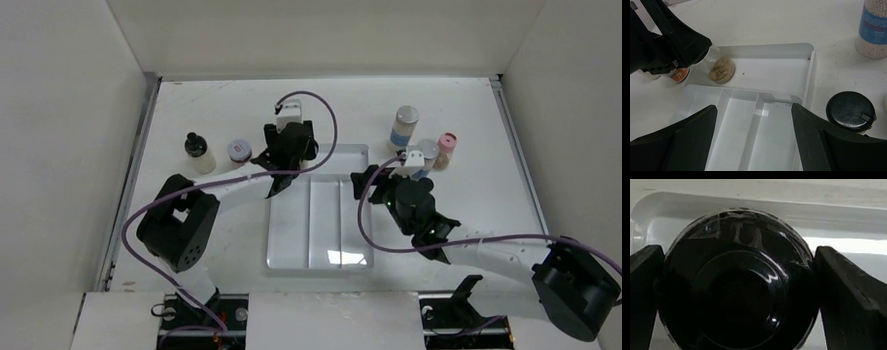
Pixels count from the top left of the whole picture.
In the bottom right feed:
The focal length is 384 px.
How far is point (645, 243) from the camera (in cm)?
23.7
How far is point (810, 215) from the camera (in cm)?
23.2
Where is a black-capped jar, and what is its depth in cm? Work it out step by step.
Location: (738, 289)
Edges: (659, 299), (816, 283)
Apparent size = √((816 - 659)² + (299 - 283)²) = 158 px
True size ≈ 5.4 cm
Depth = focal length × true size / apparent size = 384 × 5.4 / 158 = 13.1 cm
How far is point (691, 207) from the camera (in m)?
0.225
